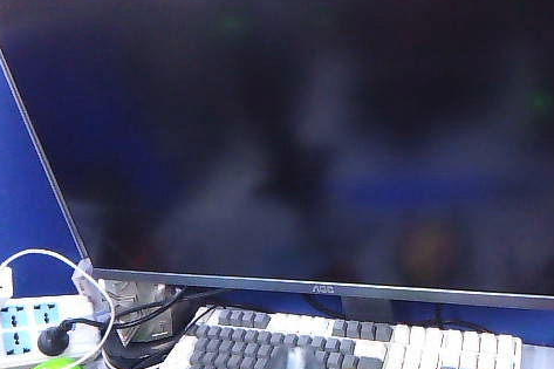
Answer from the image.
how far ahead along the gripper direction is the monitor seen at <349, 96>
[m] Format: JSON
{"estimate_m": 0.341}
